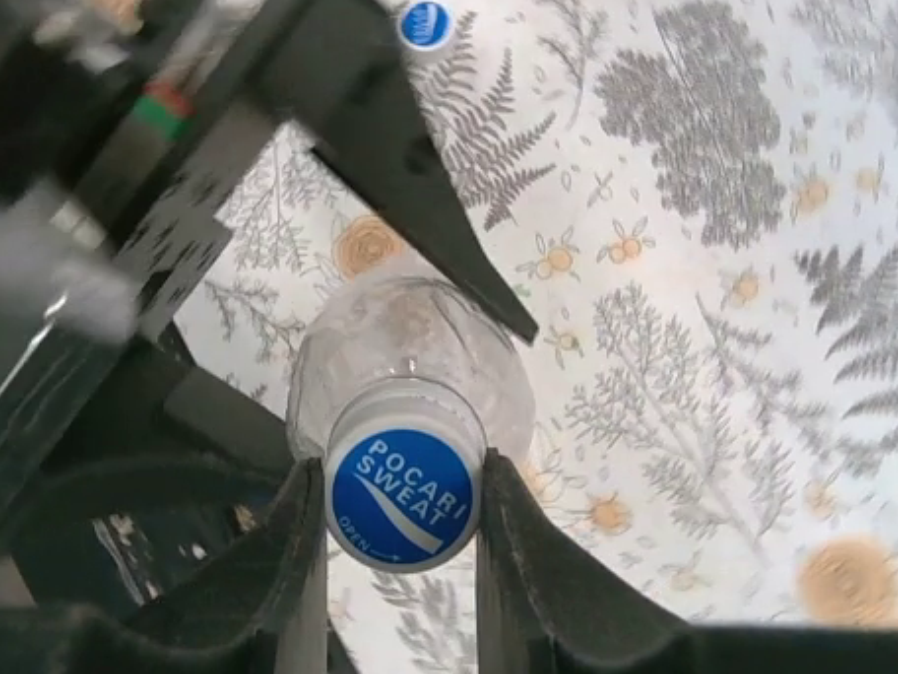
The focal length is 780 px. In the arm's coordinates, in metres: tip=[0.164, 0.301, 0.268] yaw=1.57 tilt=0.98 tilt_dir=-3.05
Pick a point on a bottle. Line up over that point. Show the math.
Bottle: pixel (406, 385)
Going straight down, the gripper lands at: (411, 474)
Offset right in the image ≈ 0.000 m
Offset up in the image ≈ 0.017 m
Image right, in the arm's axes = (cos(yaw), sin(yaw)) = (cos(1.57), sin(1.57)) = (0.001, 1.000)
Image up, in the arm's axes = (-sin(yaw), cos(yaw)) = (-1.000, 0.001)
Move = offset right · image right + offset up · image up = 0.000 · (0.001, 1.000) + 0.017 · (-1.000, 0.001) = (-0.017, 0.000) m
New position = tip + move = (0.164, 0.301) + (-0.017, 0.000) = (0.147, 0.301) m
Distance to move = √((-0.017)² + 0.000²) = 0.017 m
Already lined up (within 0.02 m)? 0.017 < 0.02, so yes
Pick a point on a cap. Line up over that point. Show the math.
Cap: pixel (406, 450)
Going straight down, the gripper lands at: (411, 474)
Offset right in the image ≈ 0.001 m
Offset up in the image ≈ 0.004 m
Image right, in the arm's axes = (cos(yaw), sin(yaw)) = (cos(1.57), sin(1.57)) = (0.001, 1.000)
Image up, in the arm's axes = (-sin(yaw), cos(yaw)) = (-1.000, 0.001)
Move = offset right · image right + offset up · image up = 0.001 · (0.001, 1.000) + 0.004 · (-1.000, 0.001) = (-0.004, 0.001) m
New position = tip + move = (0.164, 0.301) + (-0.004, 0.001) = (0.160, 0.302) m
Distance to move = √((-0.004)² + 0.001²) = 0.004 m
Already lined up (within 0.02 m)? 0.004 < 0.02, so yes
